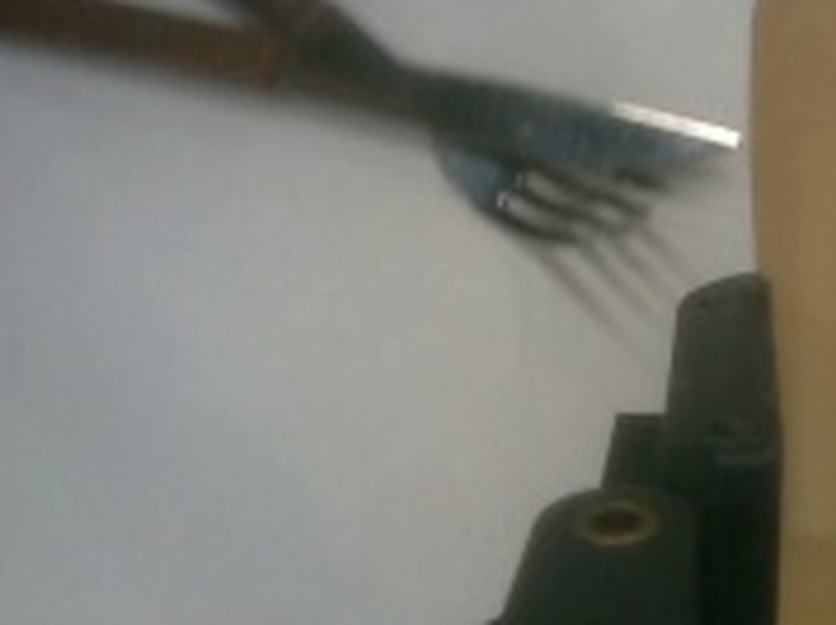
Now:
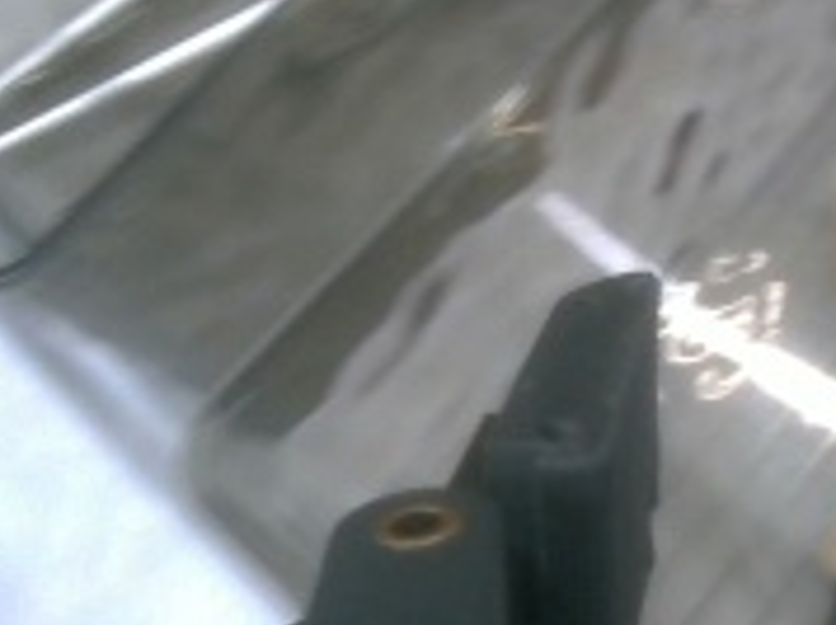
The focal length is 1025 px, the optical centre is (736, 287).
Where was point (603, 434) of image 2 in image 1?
on the gripper
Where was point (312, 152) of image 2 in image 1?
out of view
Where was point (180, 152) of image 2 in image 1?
out of view
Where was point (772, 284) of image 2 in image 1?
out of view
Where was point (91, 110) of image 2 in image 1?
out of view
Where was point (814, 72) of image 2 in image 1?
out of view
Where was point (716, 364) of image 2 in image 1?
out of view
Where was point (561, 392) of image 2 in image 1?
on the gripper
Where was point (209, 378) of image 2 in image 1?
out of view
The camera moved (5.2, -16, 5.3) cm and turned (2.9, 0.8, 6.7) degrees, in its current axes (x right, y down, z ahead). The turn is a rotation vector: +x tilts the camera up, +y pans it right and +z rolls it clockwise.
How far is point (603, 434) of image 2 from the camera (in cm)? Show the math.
Match in image 1: it moves with the camera, so can't triangulate
Depth ≈ 7.7 cm
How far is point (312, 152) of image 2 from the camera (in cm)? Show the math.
Match in image 1: out of view, so can't triangulate
Depth ≈ 18.9 cm
